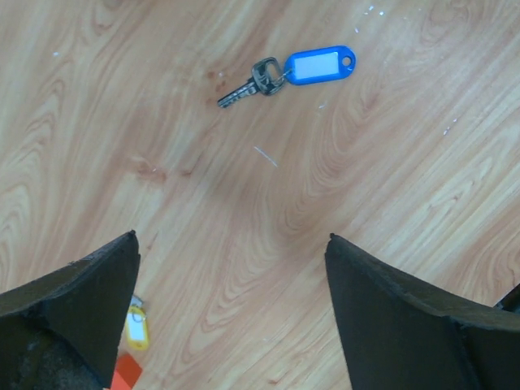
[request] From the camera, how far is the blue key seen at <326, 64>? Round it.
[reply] 24 cm
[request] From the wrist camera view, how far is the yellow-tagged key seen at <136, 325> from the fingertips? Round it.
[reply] 23 cm
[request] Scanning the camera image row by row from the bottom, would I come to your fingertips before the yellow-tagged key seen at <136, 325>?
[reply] No
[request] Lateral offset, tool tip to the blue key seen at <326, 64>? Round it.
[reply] Right 6 cm
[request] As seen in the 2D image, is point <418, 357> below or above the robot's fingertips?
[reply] Below
